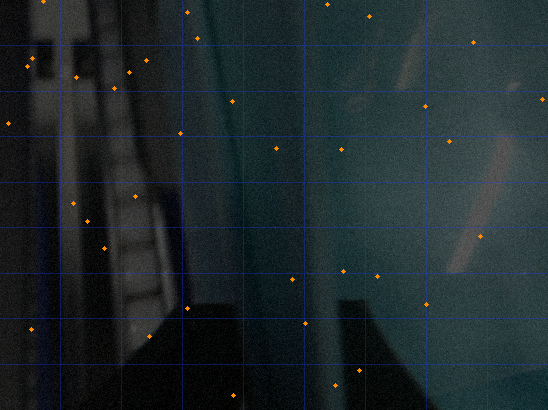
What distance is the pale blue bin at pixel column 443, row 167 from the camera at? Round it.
approximately 21 cm
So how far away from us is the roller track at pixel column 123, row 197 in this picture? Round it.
approximately 38 cm
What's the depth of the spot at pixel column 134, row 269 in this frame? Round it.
approximately 35 cm
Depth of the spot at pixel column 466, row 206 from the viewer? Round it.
approximately 22 cm
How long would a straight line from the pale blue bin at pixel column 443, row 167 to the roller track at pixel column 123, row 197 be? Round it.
approximately 24 cm
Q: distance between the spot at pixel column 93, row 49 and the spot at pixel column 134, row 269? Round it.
approximately 21 cm
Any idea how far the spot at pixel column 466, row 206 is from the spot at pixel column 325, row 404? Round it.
approximately 16 cm
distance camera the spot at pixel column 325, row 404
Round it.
approximately 7 cm
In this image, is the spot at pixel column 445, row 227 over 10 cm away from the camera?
yes
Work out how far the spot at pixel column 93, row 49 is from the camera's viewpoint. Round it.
approximately 45 cm
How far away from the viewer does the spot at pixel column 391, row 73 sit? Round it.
approximately 21 cm
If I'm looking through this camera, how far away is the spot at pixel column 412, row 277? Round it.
approximately 22 cm
